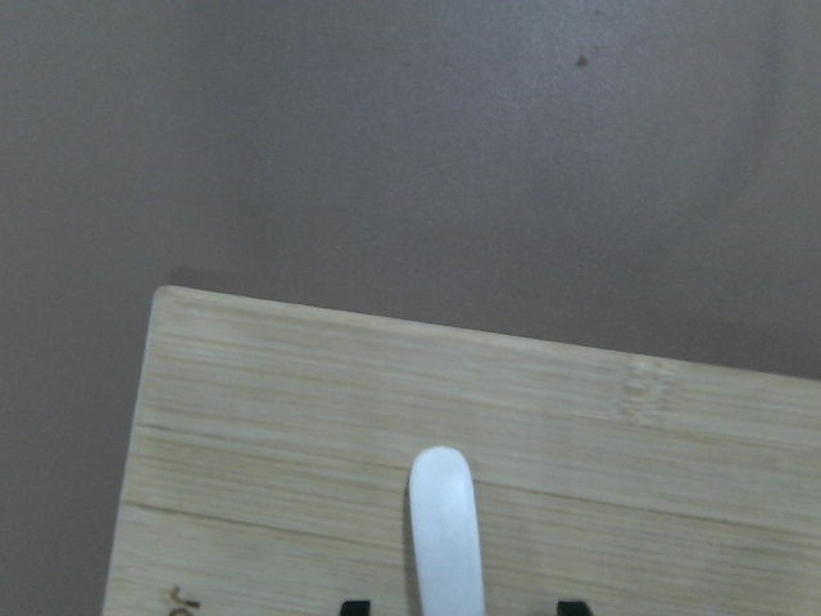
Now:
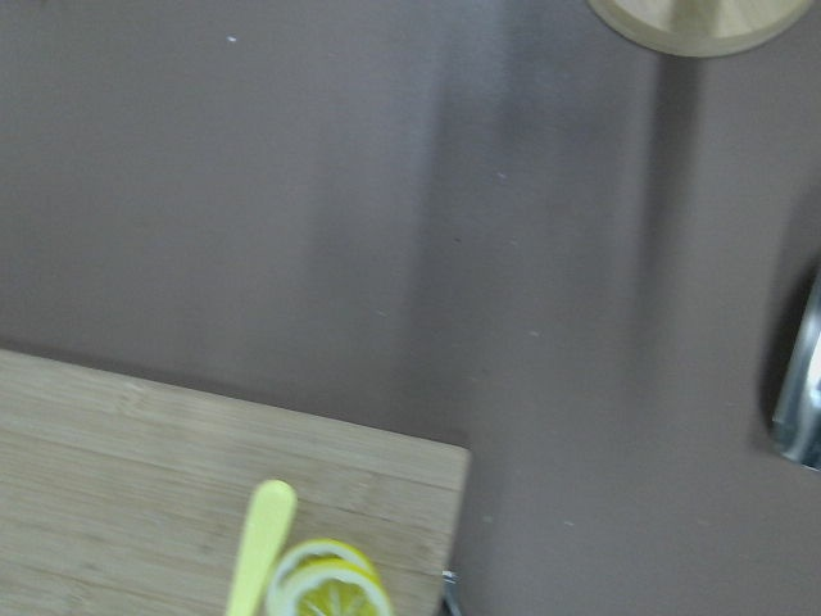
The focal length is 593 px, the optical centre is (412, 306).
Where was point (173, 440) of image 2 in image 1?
[744, 468]
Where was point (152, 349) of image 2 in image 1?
[628, 296]
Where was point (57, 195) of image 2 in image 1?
[409, 17]
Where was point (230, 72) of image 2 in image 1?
out of view
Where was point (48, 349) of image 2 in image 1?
[423, 305]
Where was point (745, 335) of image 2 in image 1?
out of view
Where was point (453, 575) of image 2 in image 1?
out of view
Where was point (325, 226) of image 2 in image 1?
out of view
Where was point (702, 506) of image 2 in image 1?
out of view
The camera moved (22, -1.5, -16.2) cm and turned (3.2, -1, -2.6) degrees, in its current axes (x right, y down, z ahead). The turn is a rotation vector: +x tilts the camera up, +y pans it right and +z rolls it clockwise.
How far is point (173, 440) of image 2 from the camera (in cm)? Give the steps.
Match in image 1: (744, 468)
Lens distortion: small
Without the rotation = (744, 468) rotated by (-3.2, 1, 2.6) degrees = (755, 522)
Shift in x = 755 - 173 = 582 px
Pixels from centre = 755 - 412 = 343 px
Depth = (focal length * move right - pixels from centre * move ahead) / shift = (593 * 22 - 343 * (-16.2)) / 582 = (13046 - (-5556.6)) / 582 = 18602.6 / 582 = 32.0 cm
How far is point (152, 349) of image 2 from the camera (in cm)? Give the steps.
Match in image 1: (628, 296)
Lens distortion: small
Without the rotation = (628, 296) rotated by (-3.2, 1, 2.6) degrees = (640, 339)
Shift in x = 640 - 152 = 488 px
Pixels from centre = 640 - 412 = 228 px
Depth = (focal length * move right - pixels from centre * move ahead) / shift = (593 * 22 - 228 * (-16.2)) / 488 = (13046 - (-3693.6)) / 488 = 16739.6 / 488 = 34.3 cm
